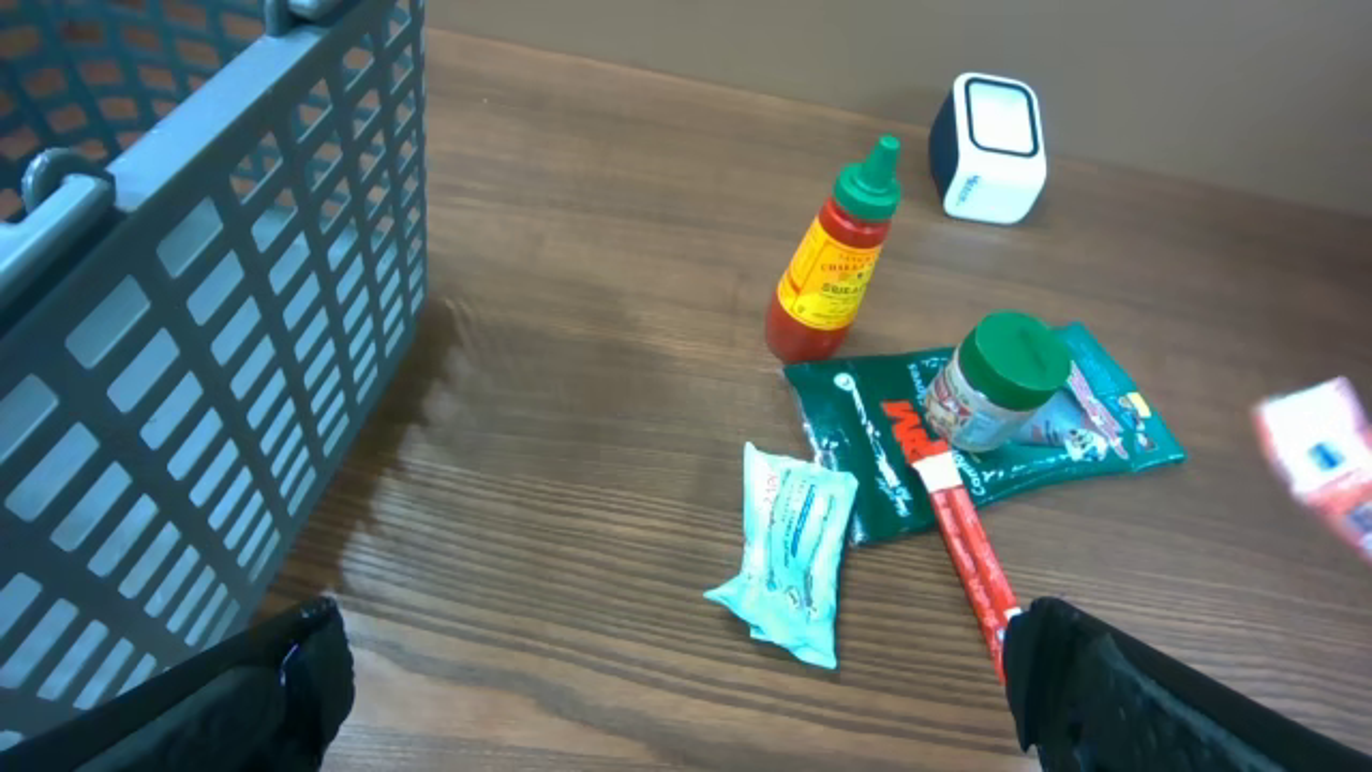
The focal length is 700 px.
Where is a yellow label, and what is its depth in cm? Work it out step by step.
Position in the image: (822, 288)
Edges: (791, 262), (863, 295)
Apparent size = √((863 − 791)² + (295 − 262)²) = 79 px
Actual size ≈ 5.4 cm
Distance from the camera = focal length × actual size ÷ apparent size = 700 × 5.4 ÷ 79 = 47.8 cm
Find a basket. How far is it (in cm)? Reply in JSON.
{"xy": [211, 119], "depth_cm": 18.9}
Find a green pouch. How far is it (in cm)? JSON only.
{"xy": [1098, 436], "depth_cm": 51.9}
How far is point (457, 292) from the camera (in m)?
0.515
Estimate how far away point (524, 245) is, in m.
0.555
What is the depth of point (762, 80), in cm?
73.9
